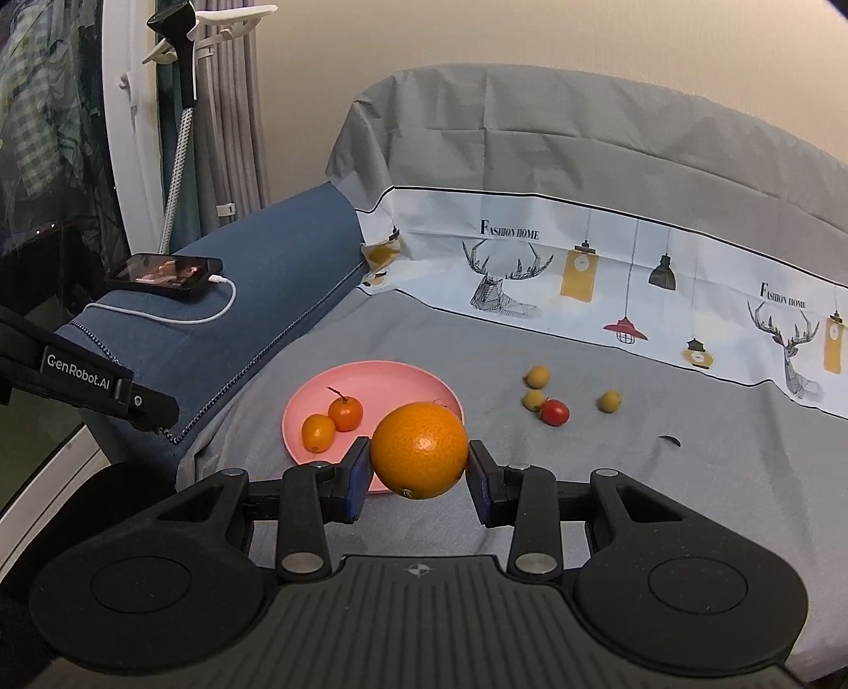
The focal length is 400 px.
From the image, the width of the orange @ (419, 445) is estimated at 3 cm.
From the lens, the phone @ (166, 276) is about 39 cm away.
The camera sees the yellow fruit @ (537, 376) at a depth of 50 cm.
